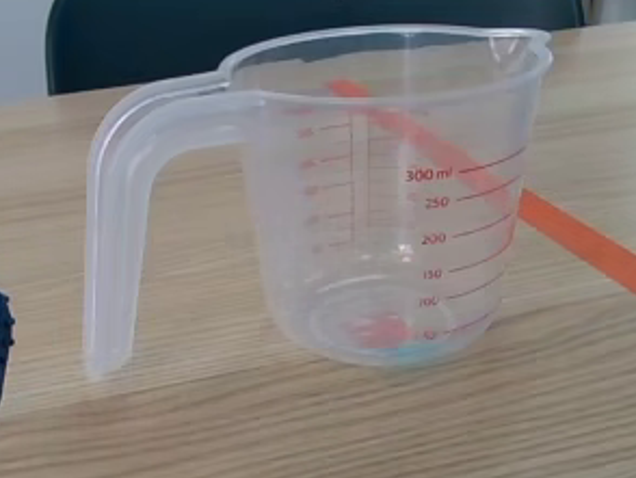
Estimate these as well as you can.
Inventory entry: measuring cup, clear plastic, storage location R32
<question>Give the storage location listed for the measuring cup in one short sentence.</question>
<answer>The measuring cup's storage location is R32.</answer>
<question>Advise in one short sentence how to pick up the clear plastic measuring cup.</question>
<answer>Grip it by its handle and keep it level so that nothing inside falls out.</answer>
<question>i need the depth for pixel (537, 148)
Measure in cm. A rough figure will do.</question>
<answer>about 45 cm</answer>
<question>If I'm looking through this camera, how far away is the dark chair near (282, 1)? Measure in cm. A rough figure will do.</question>
<answer>about 73 cm</answer>
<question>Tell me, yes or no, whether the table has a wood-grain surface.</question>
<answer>Yes, it has a wood grain.</answer>
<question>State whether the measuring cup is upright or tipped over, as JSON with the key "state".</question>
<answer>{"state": "upright"}</answer>
